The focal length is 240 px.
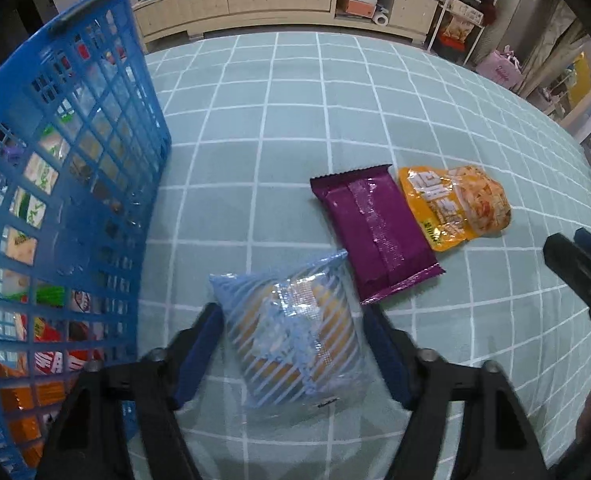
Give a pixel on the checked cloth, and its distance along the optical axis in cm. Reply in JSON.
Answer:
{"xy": [287, 107], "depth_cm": 15.4}

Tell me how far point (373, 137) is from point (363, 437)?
180 millimetres

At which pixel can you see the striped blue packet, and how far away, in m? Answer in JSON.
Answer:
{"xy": [295, 332], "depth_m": 0.097}

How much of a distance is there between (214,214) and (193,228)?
0.046 ft

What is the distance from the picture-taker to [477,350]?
103 mm

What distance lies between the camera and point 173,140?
14.3cm

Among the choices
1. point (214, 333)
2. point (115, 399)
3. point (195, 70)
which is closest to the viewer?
point (115, 399)

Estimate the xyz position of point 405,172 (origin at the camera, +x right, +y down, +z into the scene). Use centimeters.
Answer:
(6.7, -4.1, 13.5)

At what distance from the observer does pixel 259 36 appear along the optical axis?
0.20 m

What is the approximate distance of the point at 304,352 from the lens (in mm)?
95

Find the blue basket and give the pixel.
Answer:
(70,174)

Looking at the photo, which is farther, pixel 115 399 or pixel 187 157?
pixel 187 157

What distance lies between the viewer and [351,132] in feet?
0.48

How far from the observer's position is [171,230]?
4.82 inches

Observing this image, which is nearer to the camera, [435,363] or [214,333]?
[435,363]

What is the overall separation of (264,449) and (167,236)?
0.13 metres

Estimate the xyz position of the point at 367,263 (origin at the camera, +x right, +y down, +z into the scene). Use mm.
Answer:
(34, 11, 112)

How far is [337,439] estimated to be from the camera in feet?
0.29

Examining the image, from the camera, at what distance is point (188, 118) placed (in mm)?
150

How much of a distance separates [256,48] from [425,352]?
27.2 centimetres
